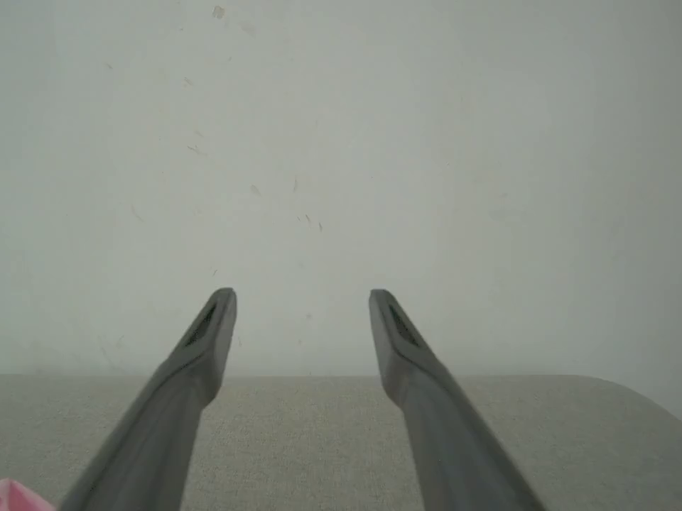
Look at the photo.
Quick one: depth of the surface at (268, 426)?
36.9 cm.
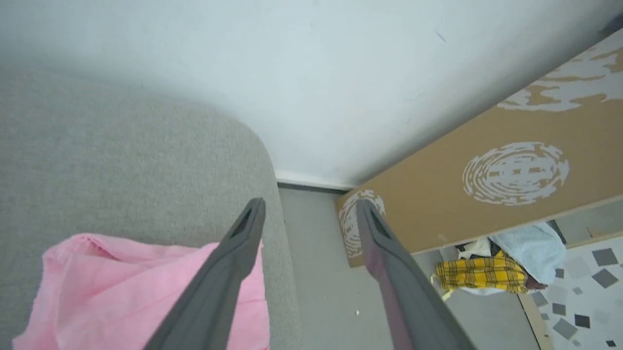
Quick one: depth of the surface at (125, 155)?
25.8 cm.
